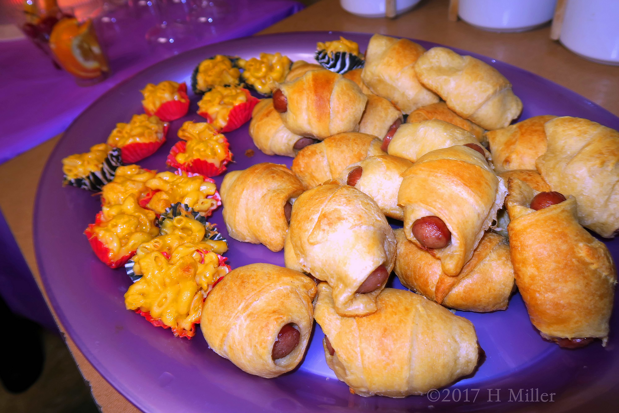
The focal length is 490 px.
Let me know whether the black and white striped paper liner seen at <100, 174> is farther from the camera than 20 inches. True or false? False
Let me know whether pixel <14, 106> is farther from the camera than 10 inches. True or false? True
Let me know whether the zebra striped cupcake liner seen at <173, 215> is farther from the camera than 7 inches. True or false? True
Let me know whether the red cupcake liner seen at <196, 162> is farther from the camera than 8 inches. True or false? True
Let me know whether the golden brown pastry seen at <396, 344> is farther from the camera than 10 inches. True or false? False
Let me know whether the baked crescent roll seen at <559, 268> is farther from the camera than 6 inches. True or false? True
